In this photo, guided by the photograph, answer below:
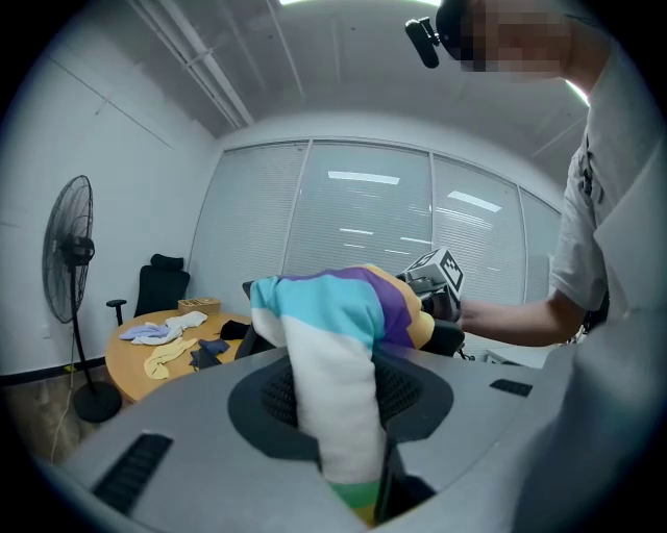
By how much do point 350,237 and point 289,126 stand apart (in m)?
1.393

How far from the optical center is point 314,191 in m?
1.180

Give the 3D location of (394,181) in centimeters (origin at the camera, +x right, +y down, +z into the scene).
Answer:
(47.2, -66.5, 112.1)

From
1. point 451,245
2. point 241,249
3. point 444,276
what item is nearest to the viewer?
point 444,276

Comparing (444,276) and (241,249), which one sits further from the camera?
(241,249)

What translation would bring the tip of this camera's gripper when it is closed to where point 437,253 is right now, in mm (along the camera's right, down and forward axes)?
(145, -71, 102)

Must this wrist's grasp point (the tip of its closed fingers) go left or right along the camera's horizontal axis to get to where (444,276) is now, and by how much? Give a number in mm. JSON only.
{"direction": "right", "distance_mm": 137}

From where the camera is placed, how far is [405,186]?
1.107 m

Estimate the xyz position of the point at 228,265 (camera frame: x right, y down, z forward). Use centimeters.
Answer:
(-91.0, 0.8, 120.1)

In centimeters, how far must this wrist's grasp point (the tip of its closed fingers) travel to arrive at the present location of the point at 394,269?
103.5

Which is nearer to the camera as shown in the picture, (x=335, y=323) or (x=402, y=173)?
(x=335, y=323)

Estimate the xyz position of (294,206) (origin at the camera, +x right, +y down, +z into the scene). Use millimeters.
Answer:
(-319, -461, 1175)

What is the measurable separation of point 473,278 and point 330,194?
50.76 inches

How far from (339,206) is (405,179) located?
593 millimetres

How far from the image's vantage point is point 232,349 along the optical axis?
0.621 metres

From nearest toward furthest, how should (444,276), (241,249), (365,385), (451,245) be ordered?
(365,385)
(444,276)
(451,245)
(241,249)

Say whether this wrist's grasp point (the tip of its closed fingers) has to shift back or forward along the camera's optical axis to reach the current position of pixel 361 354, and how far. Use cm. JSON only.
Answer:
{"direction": "back", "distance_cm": 2.8}

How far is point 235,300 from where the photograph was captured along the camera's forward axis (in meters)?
1.164

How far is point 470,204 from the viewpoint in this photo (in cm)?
102.6

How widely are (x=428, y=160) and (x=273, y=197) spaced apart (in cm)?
138.4

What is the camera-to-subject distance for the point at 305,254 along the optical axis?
3.727 ft

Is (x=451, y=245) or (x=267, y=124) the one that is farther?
(x=267, y=124)

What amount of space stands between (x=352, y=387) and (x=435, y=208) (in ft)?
4.394

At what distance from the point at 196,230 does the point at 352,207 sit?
1568 millimetres

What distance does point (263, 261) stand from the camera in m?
1.166

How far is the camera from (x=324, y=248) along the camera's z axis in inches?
44.35

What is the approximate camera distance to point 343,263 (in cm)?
110.2
